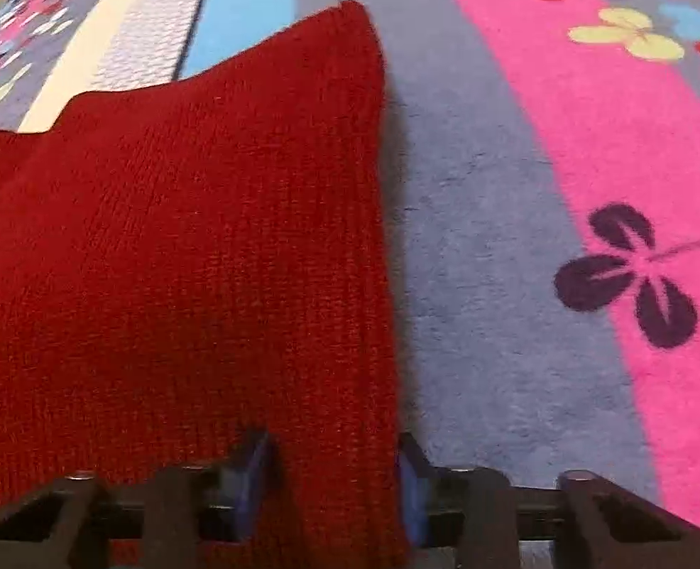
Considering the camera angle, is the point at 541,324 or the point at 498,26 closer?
the point at 541,324

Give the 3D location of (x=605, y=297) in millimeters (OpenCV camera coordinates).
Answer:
(97, 4, 186)

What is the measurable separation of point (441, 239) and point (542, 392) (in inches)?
3.07

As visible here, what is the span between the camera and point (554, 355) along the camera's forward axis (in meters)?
0.180

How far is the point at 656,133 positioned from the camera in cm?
22.7

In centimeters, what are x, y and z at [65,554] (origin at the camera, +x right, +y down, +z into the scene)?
(-3.8, 3.5, 5.7)

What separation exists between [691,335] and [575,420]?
58 mm

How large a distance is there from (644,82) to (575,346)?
174mm

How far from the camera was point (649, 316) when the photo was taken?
0.177 meters

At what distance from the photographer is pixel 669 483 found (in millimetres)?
143

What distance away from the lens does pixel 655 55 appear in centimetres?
26.2

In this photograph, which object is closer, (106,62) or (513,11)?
(513,11)

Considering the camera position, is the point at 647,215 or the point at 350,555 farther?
the point at 647,215

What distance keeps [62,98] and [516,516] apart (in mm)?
517

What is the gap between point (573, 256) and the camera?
7.86 inches

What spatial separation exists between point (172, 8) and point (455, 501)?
55.2cm

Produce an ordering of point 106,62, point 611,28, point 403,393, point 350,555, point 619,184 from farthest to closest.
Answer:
point 106,62, point 611,28, point 619,184, point 403,393, point 350,555

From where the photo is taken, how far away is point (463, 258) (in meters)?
0.212

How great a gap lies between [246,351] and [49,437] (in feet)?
0.239

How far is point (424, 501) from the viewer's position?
88mm

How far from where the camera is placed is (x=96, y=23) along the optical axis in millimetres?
549

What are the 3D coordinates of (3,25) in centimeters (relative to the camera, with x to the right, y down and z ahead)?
(-68.1, -53.3, 80.8)

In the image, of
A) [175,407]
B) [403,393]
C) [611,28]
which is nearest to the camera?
[175,407]
